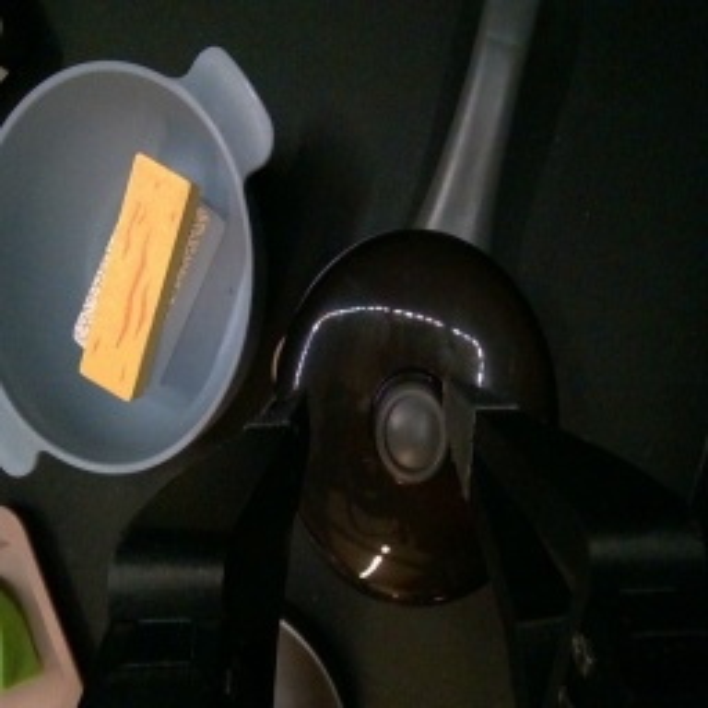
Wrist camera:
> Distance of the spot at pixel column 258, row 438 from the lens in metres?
about 0.113 meters
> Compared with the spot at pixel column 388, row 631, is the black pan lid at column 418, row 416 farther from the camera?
no
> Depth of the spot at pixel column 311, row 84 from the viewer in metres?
about 0.203 meters
